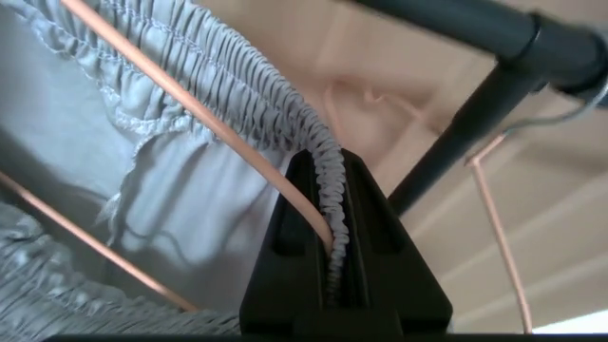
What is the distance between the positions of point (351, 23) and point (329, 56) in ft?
0.14

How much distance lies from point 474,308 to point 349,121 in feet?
2.60

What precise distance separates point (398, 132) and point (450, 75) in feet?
0.32

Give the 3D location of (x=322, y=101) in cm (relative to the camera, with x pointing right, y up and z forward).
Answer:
(2.7, 8.8, 38.8)

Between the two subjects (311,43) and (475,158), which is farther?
(475,158)

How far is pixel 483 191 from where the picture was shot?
532mm

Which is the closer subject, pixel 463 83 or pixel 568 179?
pixel 463 83

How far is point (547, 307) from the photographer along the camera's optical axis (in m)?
0.78

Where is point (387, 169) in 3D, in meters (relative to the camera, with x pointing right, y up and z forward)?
(0.134, 0.003, 0.481)

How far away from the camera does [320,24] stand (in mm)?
307

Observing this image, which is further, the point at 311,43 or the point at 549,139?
the point at 549,139

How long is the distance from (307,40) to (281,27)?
0.096 feet

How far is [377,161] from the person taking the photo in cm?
46.7

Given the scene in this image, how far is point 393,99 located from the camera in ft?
1.25

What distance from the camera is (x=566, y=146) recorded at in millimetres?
455

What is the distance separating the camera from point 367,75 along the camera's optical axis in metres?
0.35

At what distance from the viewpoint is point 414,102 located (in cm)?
38.3

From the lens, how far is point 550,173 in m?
0.50

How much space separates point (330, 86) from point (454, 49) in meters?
0.14

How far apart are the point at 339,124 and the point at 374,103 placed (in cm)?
5.4

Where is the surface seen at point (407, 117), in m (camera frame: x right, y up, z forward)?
(0.138, 0.070, 0.403)
